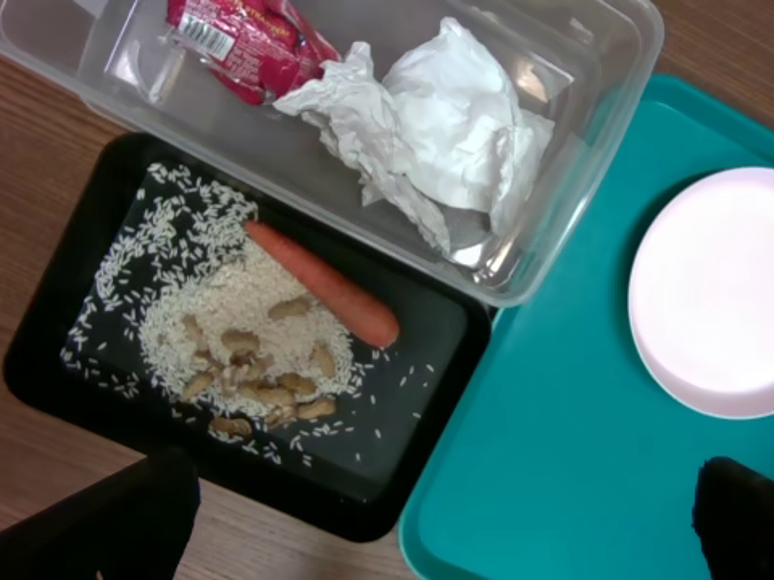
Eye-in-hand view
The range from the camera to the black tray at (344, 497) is 38.8 cm.
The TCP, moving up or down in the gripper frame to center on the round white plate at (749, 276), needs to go 9.3 cm down.
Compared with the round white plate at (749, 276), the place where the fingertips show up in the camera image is lower.
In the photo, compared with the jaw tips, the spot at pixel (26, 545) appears lower.
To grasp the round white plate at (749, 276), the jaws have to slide right.
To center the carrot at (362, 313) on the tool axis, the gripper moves 5.8 cm left and 9.7 cm down.
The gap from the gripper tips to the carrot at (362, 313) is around 26.7 cm.
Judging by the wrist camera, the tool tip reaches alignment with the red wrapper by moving up.
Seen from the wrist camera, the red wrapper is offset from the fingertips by 12.1 cm left.
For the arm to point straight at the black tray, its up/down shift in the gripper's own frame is 23.6 cm down.
